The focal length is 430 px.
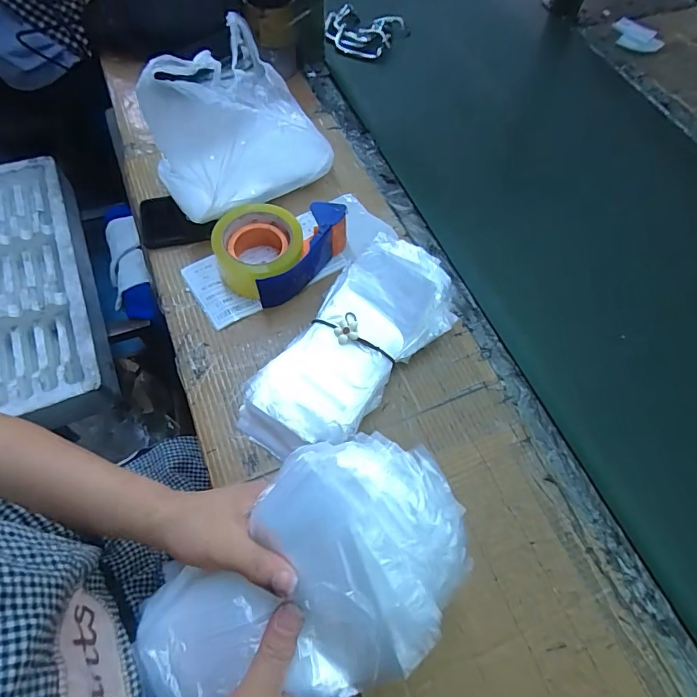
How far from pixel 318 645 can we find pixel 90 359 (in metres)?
0.57

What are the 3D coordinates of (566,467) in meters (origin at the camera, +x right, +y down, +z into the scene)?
(0.226, 0.123, 0.444)

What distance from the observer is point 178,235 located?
550 mm

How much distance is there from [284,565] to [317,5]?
749mm

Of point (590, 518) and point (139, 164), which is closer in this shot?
point (590, 518)

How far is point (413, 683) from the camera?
35.5 centimetres

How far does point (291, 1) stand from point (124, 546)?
73.6 cm

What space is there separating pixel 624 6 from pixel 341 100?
2.152 feet

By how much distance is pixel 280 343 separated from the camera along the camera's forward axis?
492 millimetres

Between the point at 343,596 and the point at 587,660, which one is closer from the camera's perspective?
the point at 343,596

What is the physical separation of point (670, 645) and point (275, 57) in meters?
0.88

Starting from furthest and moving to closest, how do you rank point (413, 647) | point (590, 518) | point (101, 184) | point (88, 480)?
point (101, 184) > point (590, 518) > point (88, 480) > point (413, 647)

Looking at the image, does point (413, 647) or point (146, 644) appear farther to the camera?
point (146, 644)

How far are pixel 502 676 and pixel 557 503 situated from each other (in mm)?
158

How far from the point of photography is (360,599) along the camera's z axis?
250 millimetres

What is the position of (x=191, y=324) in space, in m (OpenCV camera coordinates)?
(-0.183, -0.028, 0.498)

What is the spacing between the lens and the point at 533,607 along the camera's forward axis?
0.38 m

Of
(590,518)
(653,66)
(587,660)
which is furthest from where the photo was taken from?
(653,66)

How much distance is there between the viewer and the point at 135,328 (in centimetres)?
80.1

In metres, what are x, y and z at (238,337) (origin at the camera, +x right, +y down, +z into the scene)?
(-0.127, -0.013, 0.493)

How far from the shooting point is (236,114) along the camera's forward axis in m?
0.48

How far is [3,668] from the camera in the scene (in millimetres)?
186

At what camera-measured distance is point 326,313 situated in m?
0.47
